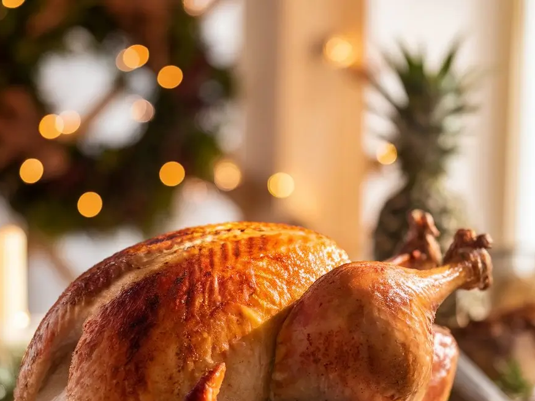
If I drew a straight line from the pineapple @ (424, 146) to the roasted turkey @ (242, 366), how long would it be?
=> Straight line: 83.5 centimeters.
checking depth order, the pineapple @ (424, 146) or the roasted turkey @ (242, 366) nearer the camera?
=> That would be the roasted turkey.
